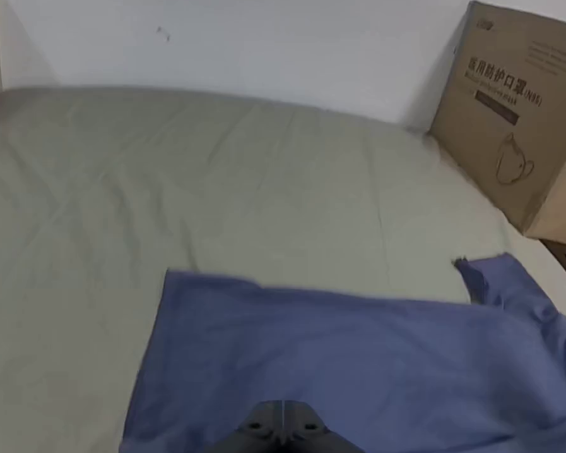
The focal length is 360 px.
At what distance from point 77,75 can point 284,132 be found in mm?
713

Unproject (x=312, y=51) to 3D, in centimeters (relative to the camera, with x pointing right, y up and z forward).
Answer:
(8.7, 53.4, 101.2)

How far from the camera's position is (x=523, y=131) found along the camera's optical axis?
73.4 cm

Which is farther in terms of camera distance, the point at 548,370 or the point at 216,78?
the point at 216,78

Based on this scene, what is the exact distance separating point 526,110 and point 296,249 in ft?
2.279

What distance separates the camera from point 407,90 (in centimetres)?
110.4

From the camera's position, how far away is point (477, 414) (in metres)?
0.327

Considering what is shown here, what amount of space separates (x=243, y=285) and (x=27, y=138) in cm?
61.5

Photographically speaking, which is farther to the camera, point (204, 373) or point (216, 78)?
point (216, 78)

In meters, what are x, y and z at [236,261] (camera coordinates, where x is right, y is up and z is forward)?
(-0.059, -0.044, 0.458)

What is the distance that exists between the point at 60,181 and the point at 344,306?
0.496 m

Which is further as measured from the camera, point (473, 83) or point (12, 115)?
point (473, 83)

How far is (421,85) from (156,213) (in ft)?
3.240

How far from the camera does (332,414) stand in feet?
1.004

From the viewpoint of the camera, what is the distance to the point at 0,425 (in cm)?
22.4

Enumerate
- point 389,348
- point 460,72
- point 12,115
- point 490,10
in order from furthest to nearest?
point 460,72, point 490,10, point 12,115, point 389,348

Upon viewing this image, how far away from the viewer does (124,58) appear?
3.152 ft

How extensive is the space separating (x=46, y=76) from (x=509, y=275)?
4.457ft

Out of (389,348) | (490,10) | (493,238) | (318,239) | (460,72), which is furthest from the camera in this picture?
(460,72)

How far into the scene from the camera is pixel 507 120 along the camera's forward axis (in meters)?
0.795

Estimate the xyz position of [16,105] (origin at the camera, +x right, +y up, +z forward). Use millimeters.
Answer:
(-750, 356, 800)

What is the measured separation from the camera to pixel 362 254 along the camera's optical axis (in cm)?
52.2

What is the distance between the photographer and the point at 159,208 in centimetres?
51.8
